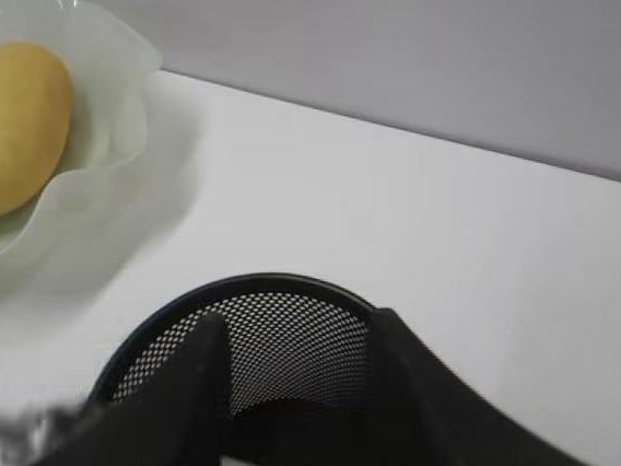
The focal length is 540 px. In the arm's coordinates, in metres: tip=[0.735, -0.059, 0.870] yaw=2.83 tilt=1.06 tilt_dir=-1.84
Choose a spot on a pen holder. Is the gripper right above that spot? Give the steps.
Pen holder: pixel (281, 317)
Going straight down, the gripper lands at: (313, 456)
Error right in the picture ~ -0.008 m
Error up in the picture ~ 0.027 m
Picture right, in the arm's axes = (cos(yaw), sin(yaw)) = (cos(2.83), sin(2.83)) = (-0.952, 0.307)
Picture up, in the arm's axes = (-sin(yaw), cos(yaw)) = (-0.307, -0.952)
Move = error right * picture right + error up * picture up = -0.008 * (-0.952, 0.307) + 0.027 * (-0.307, -0.952) = (-0.001, -0.028) m
New position = tip + move = (0.735, -0.059) + (-0.001, -0.028) = (0.734, -0.087) m
Length of the move = sqrt((-0.001)**2 + (-0.028)**2) = 0.028 m
Lined up (within 0.02 m)? 0.028 >= 0.02, so no
